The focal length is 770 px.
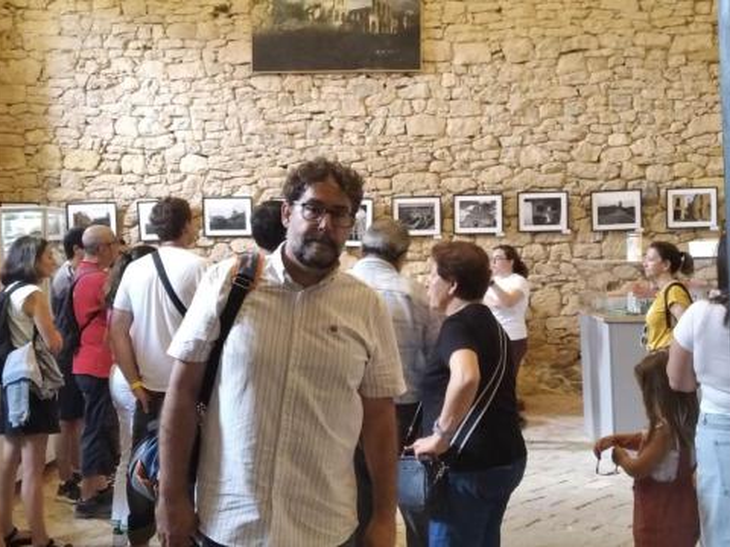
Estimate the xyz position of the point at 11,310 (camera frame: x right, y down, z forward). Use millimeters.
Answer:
(-1716, 181, 3719)

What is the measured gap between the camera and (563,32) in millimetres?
8664

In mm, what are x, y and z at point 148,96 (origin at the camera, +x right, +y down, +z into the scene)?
(-2508, -2050, 8867)

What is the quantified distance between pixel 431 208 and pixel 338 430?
6997 millimetres

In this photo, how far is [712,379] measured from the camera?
2537mm

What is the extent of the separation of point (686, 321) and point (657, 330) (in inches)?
82.8

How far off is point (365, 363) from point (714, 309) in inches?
51.9

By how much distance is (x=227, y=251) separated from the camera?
890cm

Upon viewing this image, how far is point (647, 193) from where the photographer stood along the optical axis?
8586 mm

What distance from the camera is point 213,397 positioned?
1886 mm

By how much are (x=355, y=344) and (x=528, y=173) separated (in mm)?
7198

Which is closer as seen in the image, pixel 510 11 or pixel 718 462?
pixel 718 462

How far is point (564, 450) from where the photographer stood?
6109mm

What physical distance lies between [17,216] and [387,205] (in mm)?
4097

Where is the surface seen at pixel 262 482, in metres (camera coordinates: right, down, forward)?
(-0.24, 0.49, 1.80)

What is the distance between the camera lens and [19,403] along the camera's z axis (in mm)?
3566

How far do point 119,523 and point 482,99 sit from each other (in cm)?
649

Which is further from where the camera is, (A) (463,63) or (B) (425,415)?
(A) (463,63)

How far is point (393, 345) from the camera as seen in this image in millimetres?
2049

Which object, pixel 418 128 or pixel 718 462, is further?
pixel 418 128

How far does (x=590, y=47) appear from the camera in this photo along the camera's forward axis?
8656 millimetres
